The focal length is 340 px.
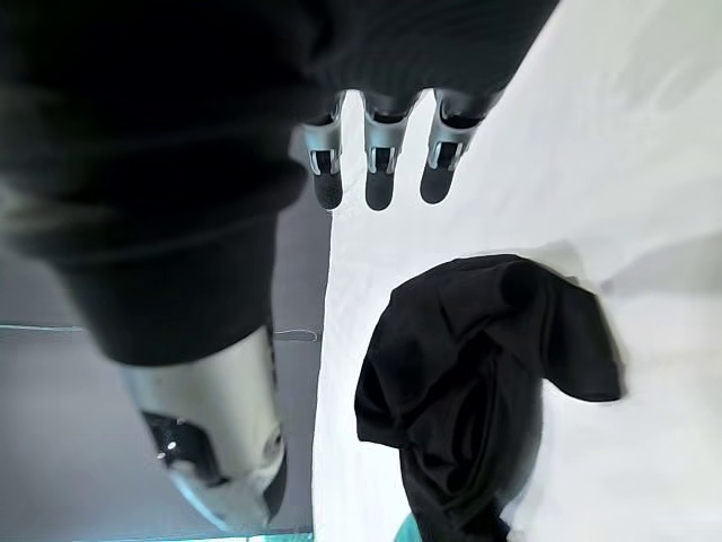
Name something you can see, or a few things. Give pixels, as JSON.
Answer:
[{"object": "black cloth", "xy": [474, 394]}]

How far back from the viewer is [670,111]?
0.130m

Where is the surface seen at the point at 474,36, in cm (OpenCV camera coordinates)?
(2.1, -4.2, 5.7)

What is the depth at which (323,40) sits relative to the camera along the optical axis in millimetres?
51

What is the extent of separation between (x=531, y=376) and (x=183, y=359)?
182 millimetres

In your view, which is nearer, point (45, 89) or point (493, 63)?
point (45, 89)

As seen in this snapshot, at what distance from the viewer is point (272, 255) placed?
0.201ft

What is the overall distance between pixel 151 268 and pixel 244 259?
0.043 ft

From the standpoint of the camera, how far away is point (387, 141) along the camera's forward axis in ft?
0.486

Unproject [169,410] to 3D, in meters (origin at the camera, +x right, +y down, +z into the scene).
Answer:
(-0.034, 0.023, 0.063)

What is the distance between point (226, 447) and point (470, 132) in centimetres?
12.5

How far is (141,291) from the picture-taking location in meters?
0.052

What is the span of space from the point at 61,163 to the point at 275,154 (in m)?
0.027

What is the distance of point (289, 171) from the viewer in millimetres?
54

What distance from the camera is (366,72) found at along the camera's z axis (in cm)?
6.0

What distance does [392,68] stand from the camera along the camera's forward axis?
60 mm

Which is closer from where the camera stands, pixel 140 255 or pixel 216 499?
pixel 140 255
